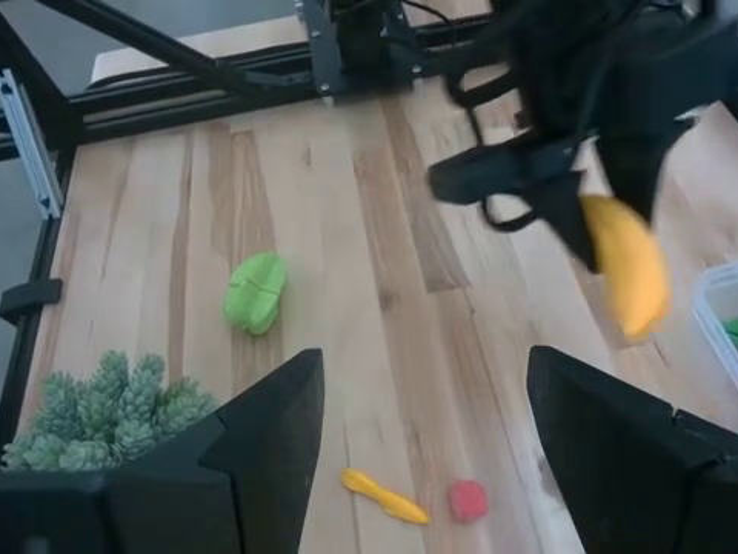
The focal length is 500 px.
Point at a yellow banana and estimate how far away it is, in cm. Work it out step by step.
Location: (397, 505)
Edges: (341, 473), (426, 523)
Apparent size = √((426 − 341)² + (523 − 473)²) = 99 px
Physical size ≈ 6.9 cm
Distance from the camera = focal length × physical size ÷ apparent size = 500 × 6.9 ÷ 99 = 34.8 cm
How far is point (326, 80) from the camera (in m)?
0.572
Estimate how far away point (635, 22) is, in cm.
23.1
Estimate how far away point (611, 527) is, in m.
0.075
